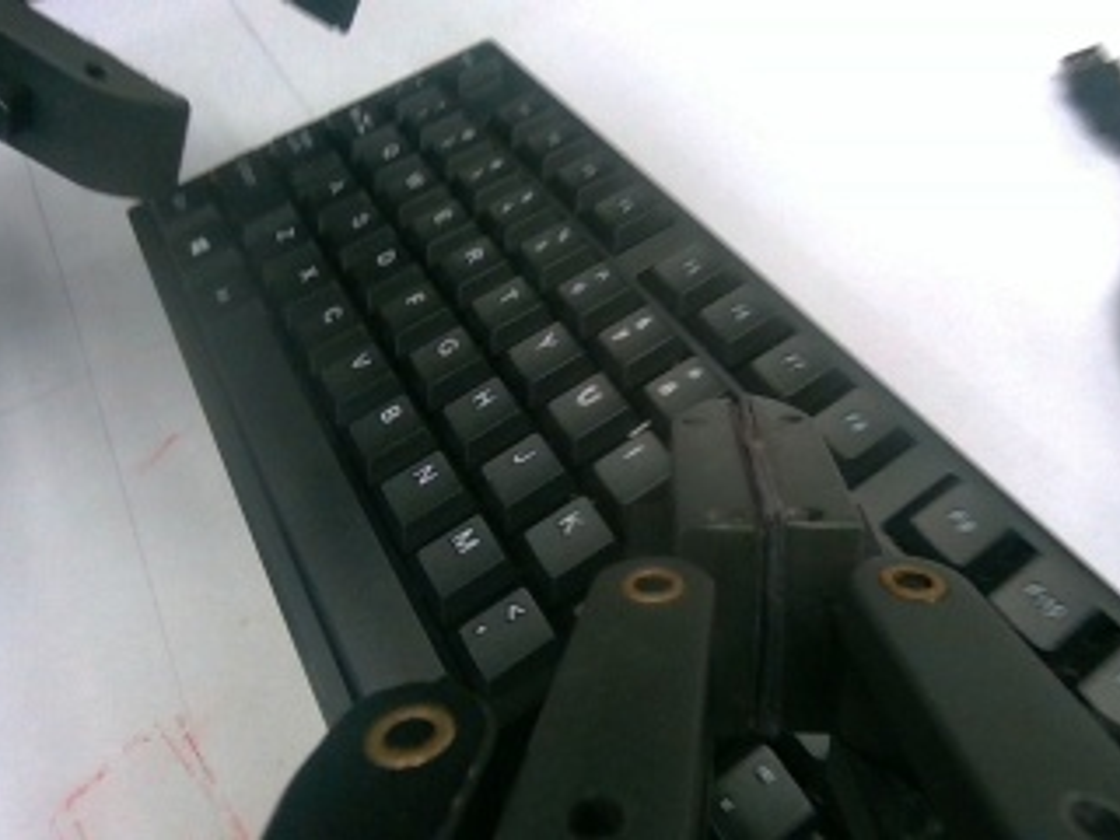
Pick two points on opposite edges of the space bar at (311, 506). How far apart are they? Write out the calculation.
Actual size ≈ 1.6 cm
Edge pixels: (282, 521), (351, 486)
Size in pixels = √((351 - 282)² + (521 - 486)²) = 77 px
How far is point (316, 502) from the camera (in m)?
0.160
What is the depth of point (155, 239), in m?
0.217
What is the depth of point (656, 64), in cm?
27.3
